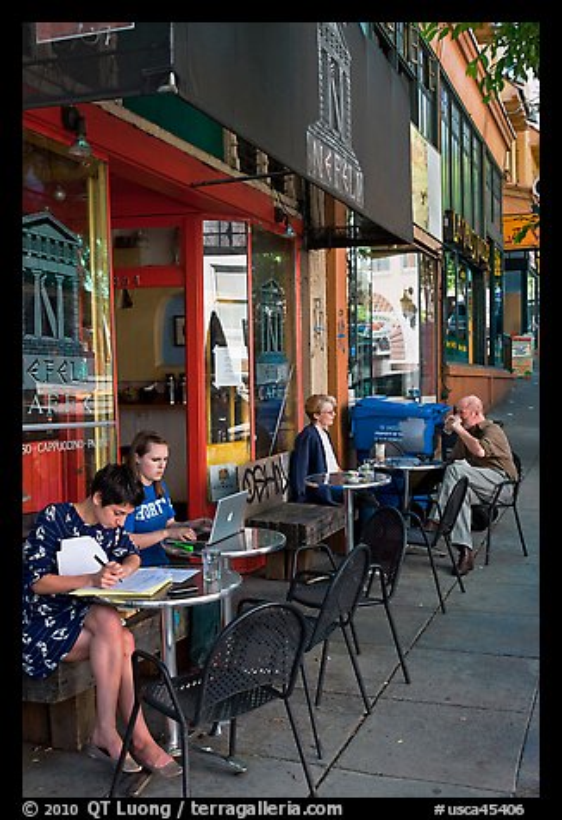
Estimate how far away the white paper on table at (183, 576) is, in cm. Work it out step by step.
Edges: (162, 568), (198, 568)
True size ≈ 16.1 cm
Size in pixels = 198 - 162 = 36 px
Focal length ≈ 920 px
Distance = focal length · true size / size in pixels = 920 · 16.1 / 36 = 411.4 cm
